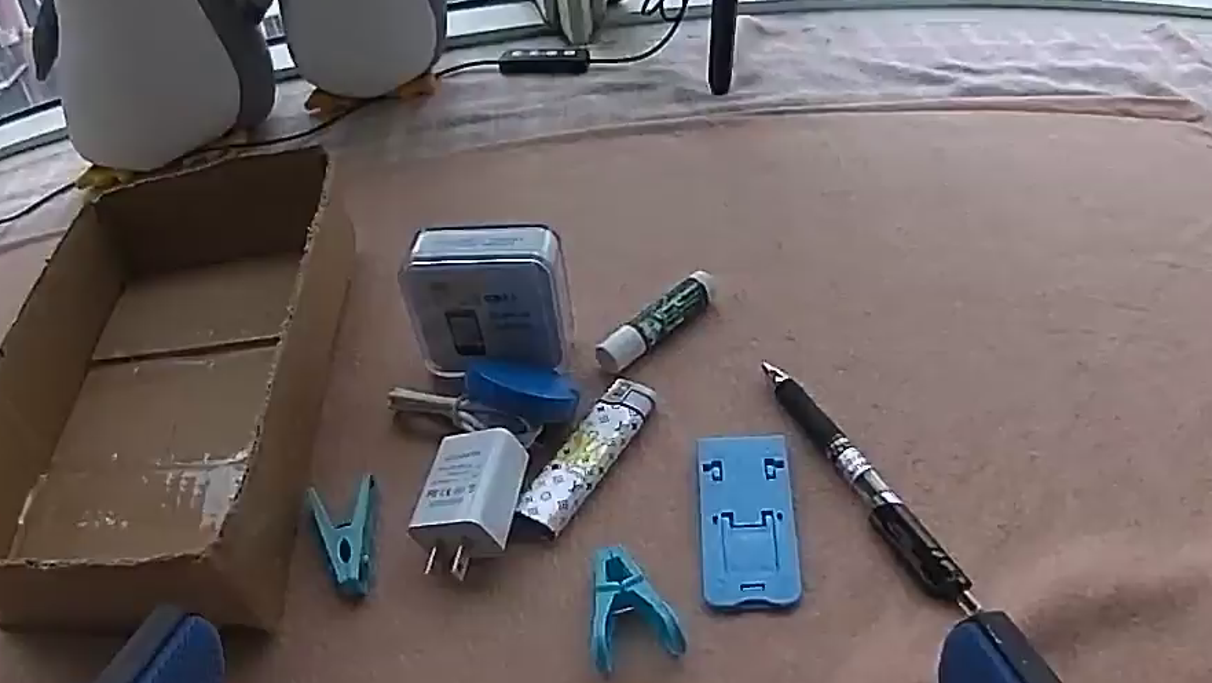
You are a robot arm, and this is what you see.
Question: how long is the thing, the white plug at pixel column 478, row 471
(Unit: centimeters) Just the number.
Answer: 5.6

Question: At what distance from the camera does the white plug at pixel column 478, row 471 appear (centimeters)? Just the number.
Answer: 32.5

